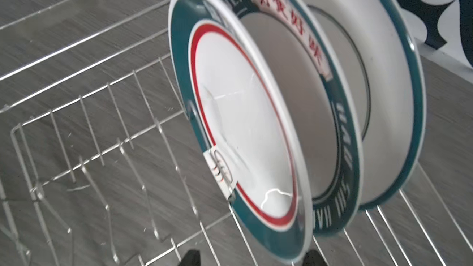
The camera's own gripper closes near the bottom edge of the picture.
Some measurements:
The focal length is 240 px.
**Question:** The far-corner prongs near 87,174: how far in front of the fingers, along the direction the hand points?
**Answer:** 0.151 meters forward.

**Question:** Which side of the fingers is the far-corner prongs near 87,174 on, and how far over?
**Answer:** Something like 0.176 meters to the left.

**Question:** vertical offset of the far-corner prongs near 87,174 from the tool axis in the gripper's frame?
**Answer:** It's 0.076 meters down.

